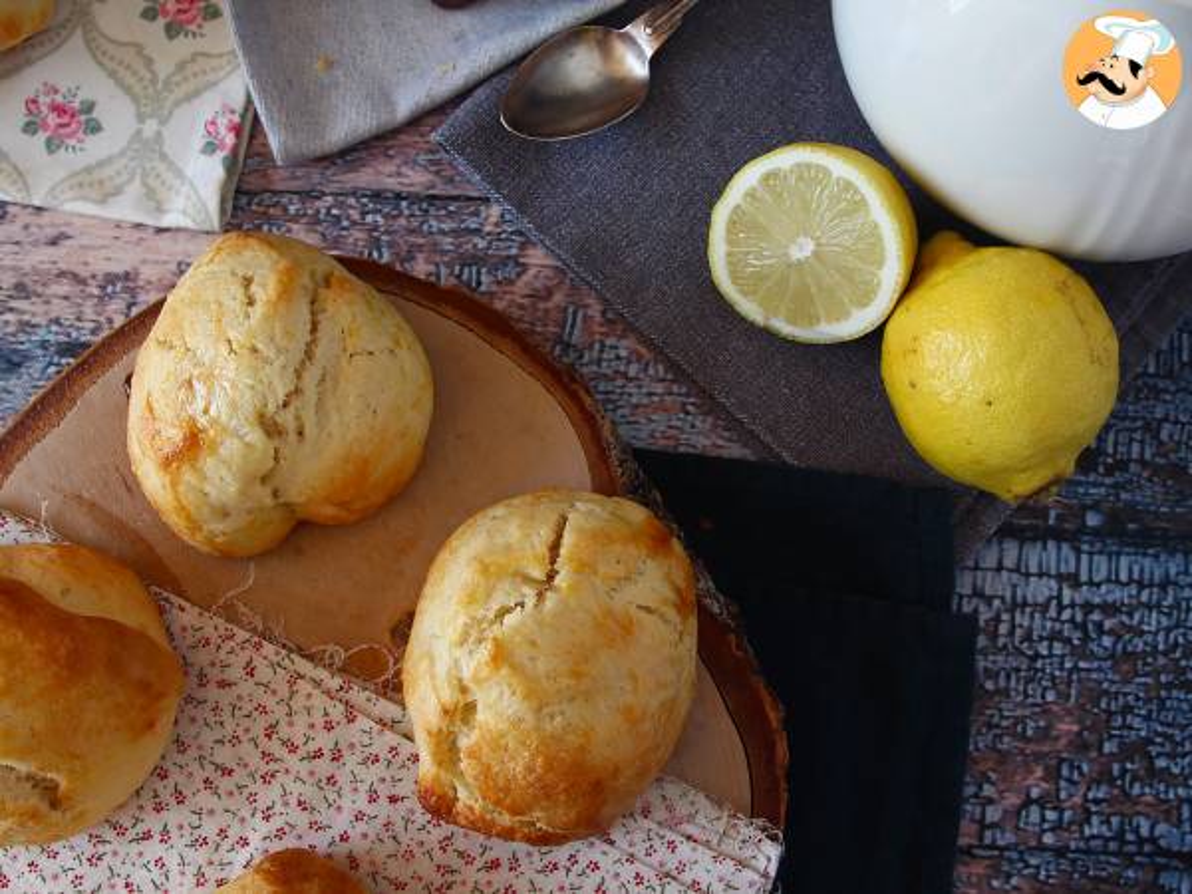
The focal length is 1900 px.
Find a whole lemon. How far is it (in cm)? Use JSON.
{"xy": [1000, 366], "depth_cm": 50.9}
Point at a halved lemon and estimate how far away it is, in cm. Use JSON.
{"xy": [813, 243], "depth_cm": 53.5}
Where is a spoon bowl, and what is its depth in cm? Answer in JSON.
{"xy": [577, 84], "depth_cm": 57.5}
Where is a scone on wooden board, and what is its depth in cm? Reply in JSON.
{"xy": [551, 666], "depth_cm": 48.3}
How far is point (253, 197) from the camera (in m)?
0.597
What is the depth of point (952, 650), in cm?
53.5
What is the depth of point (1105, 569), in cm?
56.9
